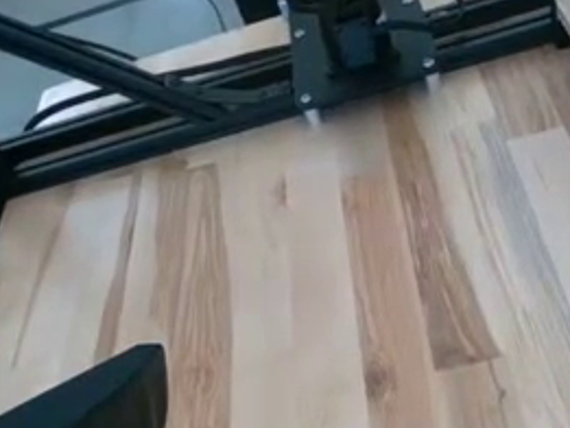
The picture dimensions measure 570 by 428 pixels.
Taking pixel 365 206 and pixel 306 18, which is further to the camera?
pixel 306 18

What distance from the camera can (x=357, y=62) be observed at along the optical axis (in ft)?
2.01

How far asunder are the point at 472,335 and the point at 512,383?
0.136 ft

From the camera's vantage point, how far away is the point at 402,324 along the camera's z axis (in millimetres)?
448

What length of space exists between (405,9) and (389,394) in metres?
0.36

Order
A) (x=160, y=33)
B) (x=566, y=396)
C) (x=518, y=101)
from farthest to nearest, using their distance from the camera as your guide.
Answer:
(x=160, y=33), (x=518, y=101), (x=566, y=396)

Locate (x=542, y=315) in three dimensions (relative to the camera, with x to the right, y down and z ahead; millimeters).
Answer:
(157, 62, 419)

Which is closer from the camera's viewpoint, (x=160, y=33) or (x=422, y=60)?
(x=422, y=60)

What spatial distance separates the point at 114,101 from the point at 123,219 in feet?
0.56

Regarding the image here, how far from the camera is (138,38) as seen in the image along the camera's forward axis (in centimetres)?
263.6

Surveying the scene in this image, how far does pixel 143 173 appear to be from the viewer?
65.8cm

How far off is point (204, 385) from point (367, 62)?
1.007 ft

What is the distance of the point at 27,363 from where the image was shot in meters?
0.54

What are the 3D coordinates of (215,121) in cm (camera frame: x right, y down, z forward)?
(-6.0, -8.2, 64.6)

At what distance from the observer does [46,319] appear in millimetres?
564

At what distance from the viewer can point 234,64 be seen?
720mm

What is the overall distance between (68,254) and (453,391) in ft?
1.17

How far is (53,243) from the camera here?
24.75 inches

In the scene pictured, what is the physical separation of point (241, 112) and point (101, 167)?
0.474 feet

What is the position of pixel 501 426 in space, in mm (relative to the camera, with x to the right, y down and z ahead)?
(120, 118, 379)

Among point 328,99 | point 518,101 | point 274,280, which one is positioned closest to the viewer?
point 274,280

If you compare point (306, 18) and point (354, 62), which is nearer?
point (354, 62)

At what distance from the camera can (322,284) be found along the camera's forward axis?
1.622 feet
